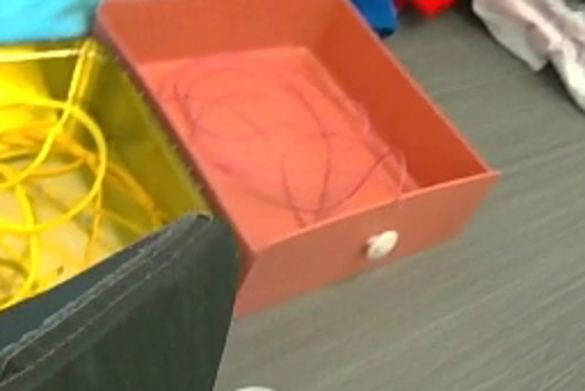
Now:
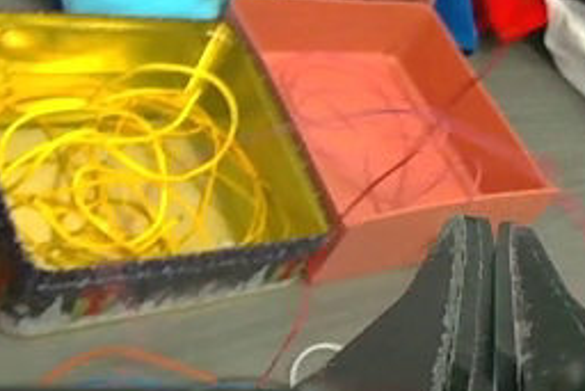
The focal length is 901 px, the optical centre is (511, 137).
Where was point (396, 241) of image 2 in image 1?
[321, 257]
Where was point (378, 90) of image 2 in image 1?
[290, 88]
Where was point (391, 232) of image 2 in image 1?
[313, 247]
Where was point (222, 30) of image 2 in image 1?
[90, 47]
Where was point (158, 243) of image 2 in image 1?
hidden
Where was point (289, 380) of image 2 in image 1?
out of view
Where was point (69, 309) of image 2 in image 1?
out of view
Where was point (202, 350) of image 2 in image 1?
out of view
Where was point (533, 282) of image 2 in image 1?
on the gripper
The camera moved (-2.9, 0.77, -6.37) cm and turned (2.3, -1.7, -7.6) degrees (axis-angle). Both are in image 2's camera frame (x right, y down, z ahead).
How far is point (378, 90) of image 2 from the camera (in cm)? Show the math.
Same point in image 1: (290, 88)
Lens distortion: small
Without the rotation = (290, 88) rotated by (-2.3, 1.7, 7.6) degrees = (324, 98)
Parallax in x = 324 − 378 = -54 px
Pixels from centre = 324 − 511 = -187 px
Depth = (focal length × move right − pixels from centre × move ahead) / parallax = (901 × (-2.9) − (-187) × (-6.37)) / (-54) = (-2612.9 − 1191.19) / (-54) = -3804.09 / (-54) = 70.4 cm
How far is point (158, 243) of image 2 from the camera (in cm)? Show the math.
Same point in image 1: hidden, so can't triangulate
Estimated depth ≈ 49.9 cm
